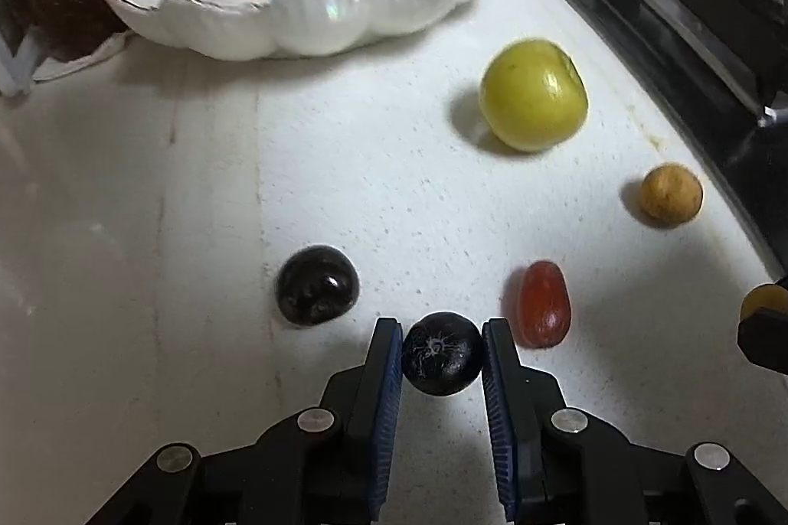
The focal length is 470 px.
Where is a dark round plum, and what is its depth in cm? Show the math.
Position in the image: (444, 353)
Endpoints: (442, 312), (442, 396)
Span in the image = 396 - 312 = 84 px
Actual span ≈ 2.2 cm
Distance = focal length × actual span / span in the image = 470 × 2.2 / 84 = 12.3 cm
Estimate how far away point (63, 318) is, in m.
0.157
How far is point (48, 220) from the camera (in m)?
0.186
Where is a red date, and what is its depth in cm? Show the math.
Position in the image: (542, 312)
Endpoints: (517, 304), (569, 304)
Span in the image = 569 - 517 = 52 px
Actual span ≈ 1.8 cm
Distance = focal length × actual span / span in the image = 470 × 1.8 / 52 = 16.3 cm
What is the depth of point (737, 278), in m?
0.174
